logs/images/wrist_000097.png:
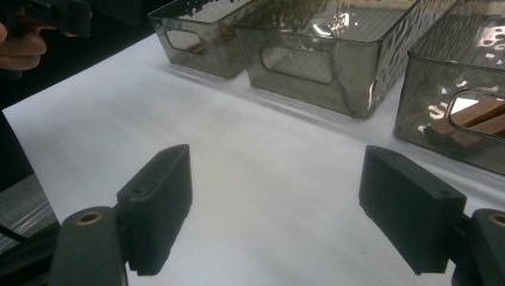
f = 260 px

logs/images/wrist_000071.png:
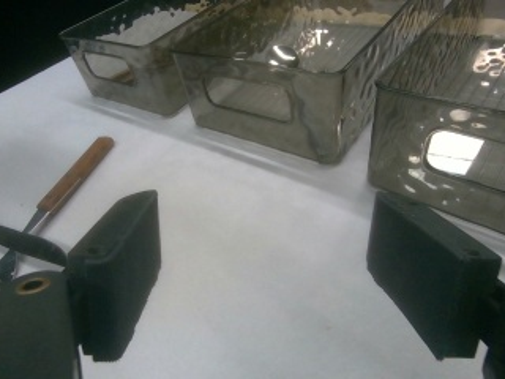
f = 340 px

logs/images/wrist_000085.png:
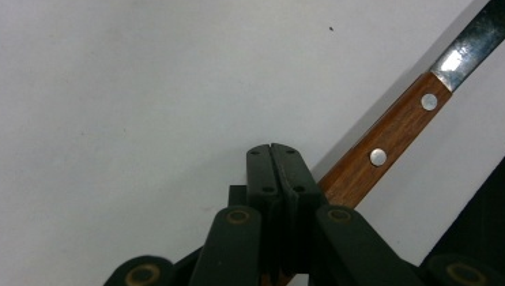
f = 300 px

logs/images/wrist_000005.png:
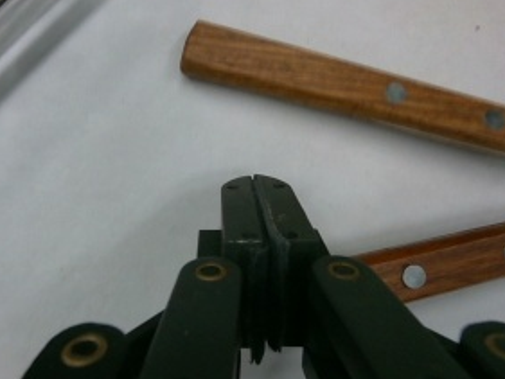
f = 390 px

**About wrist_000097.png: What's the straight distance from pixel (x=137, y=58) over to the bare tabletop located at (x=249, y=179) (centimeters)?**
36.8

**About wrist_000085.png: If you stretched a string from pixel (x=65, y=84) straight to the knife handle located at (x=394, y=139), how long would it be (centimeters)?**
11.9

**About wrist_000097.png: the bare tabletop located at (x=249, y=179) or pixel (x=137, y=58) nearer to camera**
bare tabletop located at (x=249, y=179)

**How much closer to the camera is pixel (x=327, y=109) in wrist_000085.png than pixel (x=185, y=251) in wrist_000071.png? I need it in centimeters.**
11.5

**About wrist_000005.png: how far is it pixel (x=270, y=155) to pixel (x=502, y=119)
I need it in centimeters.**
6.3

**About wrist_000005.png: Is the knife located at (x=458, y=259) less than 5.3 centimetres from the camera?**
no

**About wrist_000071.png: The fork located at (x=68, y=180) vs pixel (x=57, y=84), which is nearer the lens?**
fork located at (x=68, y=180)

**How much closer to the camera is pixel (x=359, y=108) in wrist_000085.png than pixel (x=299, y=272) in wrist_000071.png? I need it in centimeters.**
9.2

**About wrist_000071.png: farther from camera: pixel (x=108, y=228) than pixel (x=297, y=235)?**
no

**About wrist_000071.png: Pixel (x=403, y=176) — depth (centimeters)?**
21.9

